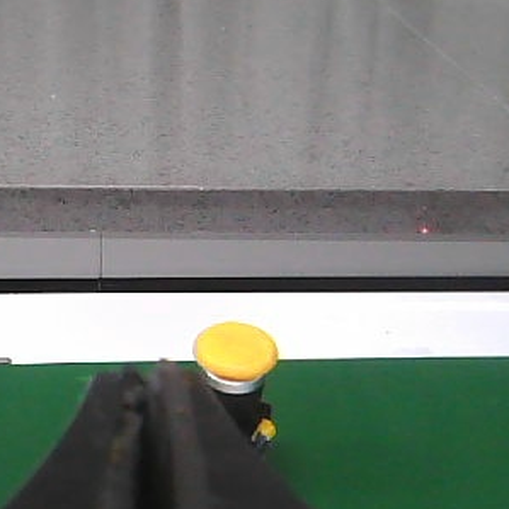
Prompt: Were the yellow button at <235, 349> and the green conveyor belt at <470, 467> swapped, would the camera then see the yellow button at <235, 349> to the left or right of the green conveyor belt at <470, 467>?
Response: Right.

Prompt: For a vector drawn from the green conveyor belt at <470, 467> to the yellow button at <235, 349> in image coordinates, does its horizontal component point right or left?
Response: Left.

